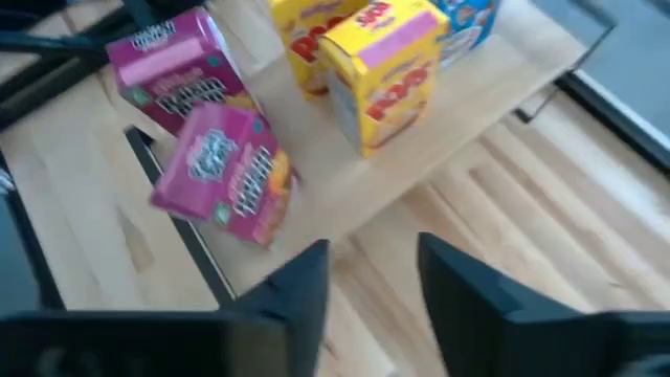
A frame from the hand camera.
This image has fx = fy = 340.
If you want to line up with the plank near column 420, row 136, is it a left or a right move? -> Right.
